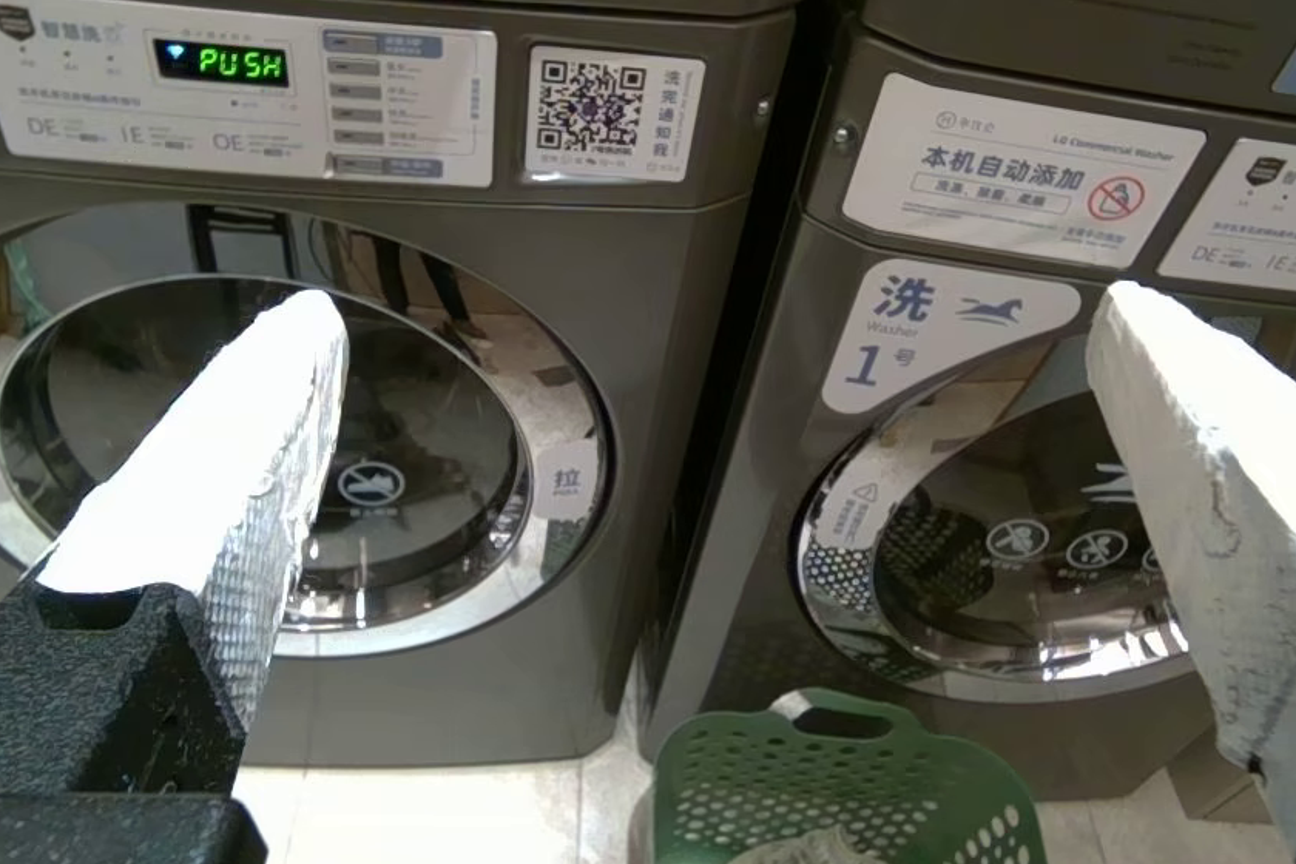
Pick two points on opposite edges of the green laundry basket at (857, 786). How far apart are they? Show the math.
Real size ≈ 38.5 cm
Opposite edges: (650, 786), (1026, 786)
Size in the image = 1026 - 650 = 376 px
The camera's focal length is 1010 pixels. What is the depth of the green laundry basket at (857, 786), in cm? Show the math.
Distance = focal length * real size / size in the image = 1010 * 38.5 / 376 = 103.4 cm
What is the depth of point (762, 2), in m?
0.573
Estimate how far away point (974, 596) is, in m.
0.971
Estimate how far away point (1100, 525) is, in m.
0.892
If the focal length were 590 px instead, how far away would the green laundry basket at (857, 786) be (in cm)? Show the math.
Distance = focal length * real size / size in the image = 590 * 38.5 / 376 = 60.4 cm
